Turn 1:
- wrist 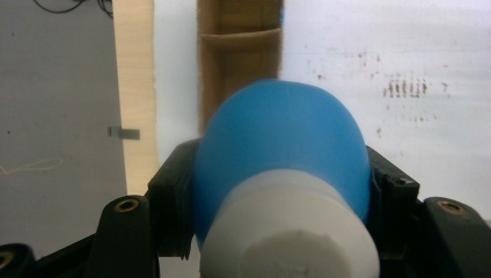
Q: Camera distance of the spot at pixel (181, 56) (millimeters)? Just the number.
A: 469
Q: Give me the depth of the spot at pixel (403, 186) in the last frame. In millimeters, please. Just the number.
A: 71
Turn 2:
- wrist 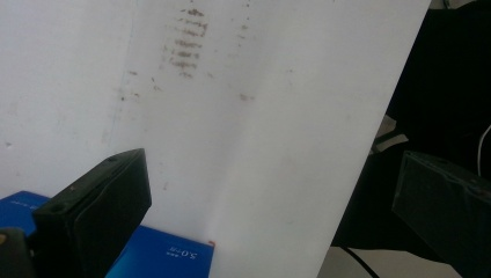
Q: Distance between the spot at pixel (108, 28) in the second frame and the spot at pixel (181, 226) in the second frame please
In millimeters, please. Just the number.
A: 245
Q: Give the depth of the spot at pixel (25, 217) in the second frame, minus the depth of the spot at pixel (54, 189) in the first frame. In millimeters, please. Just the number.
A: -1002
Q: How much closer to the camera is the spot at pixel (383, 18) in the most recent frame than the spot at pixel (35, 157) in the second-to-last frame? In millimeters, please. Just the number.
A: 973
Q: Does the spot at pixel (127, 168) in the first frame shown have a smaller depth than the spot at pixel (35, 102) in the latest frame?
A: no
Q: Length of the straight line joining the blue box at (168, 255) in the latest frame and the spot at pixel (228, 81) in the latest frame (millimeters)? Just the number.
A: 205
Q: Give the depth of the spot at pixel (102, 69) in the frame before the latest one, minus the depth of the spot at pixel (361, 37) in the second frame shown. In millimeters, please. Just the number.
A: 871
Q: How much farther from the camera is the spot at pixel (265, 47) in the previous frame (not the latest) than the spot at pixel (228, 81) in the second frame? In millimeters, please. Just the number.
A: 127
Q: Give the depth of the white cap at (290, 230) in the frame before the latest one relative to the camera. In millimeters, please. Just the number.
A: 51
